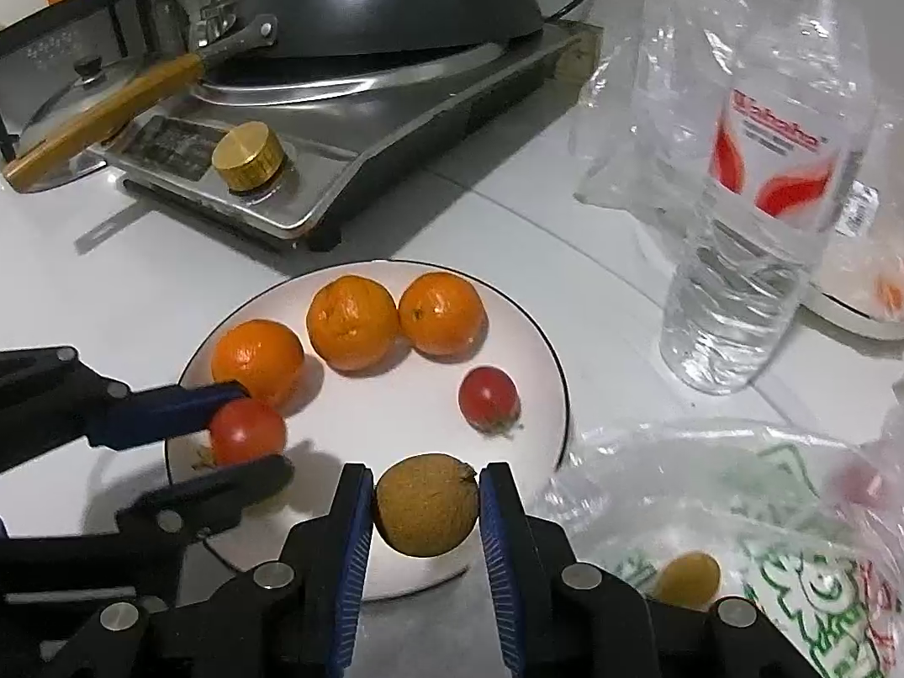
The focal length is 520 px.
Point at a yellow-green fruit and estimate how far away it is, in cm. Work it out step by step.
Location: (424, 495)
Edge pixels: (426, 454), (426, 557)
Size in pixels = 557 − 454 = 103 px
Actual size ≈ 2.4 cm
Distance = focal length × actual size ÷ size in pixels = 520 × 2.4 ÷ 103 = 12.1 cm
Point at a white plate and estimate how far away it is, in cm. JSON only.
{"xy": [377, 420], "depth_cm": 23.7}
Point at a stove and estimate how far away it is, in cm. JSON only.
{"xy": [354, 130], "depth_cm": 28.7}
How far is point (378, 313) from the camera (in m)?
0.234
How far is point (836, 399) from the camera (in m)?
0.230
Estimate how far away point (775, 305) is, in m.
0.193
